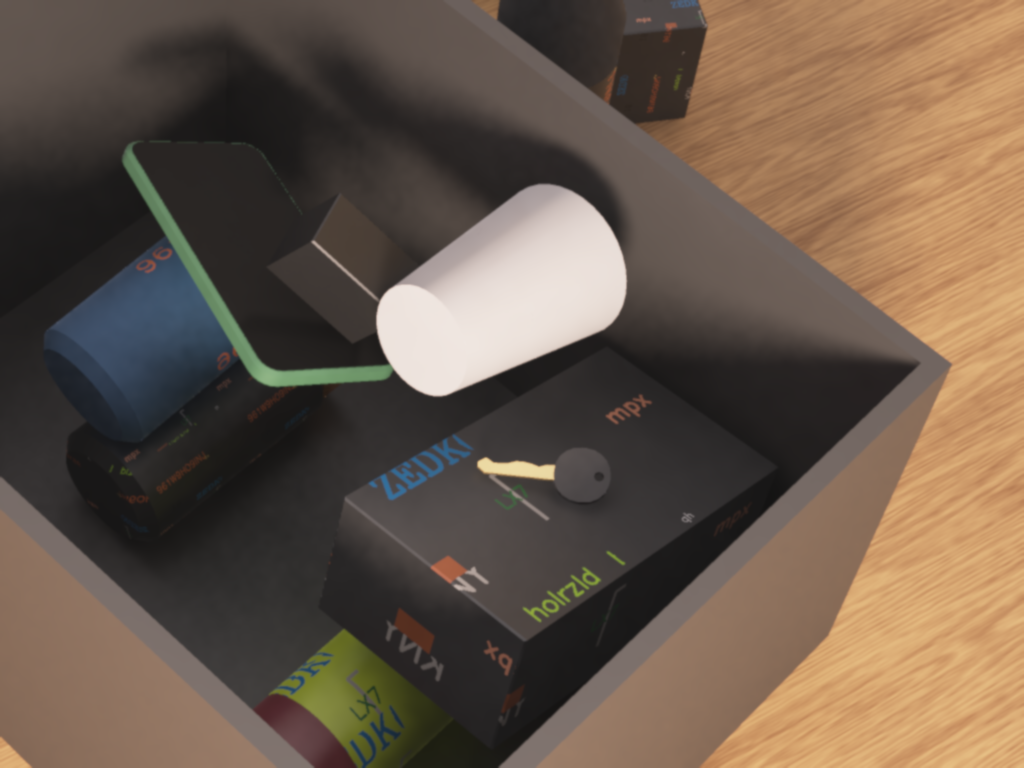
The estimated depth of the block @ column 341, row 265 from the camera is 91.0 centimetres.
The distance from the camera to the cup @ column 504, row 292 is 89.4 centimetres.
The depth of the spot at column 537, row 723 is 102.2 centimetres.
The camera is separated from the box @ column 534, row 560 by 90.2 centimetres.
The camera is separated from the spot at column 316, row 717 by 94.7 centimetres.
